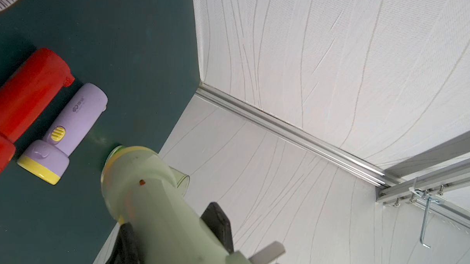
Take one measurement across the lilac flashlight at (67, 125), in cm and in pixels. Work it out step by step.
Physical span ≈ 11.8 cm
Edge pixels: (35, 174), (94, 85)
Span in the image = √((94 − 35)² + (174 − 85)²) = 107 px
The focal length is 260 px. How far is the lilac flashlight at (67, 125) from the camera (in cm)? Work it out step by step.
Distance = focal length × physical span / span in the image = 260 × 11.8 / 107 = 28.7 cm
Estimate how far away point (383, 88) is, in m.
0.46
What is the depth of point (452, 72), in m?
0.37
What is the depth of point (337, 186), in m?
0.69
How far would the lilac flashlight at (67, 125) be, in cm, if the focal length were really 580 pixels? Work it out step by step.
Distance = focal length × physical span / span in the image = 580 × 11.8 / 107 = 64.0 cm
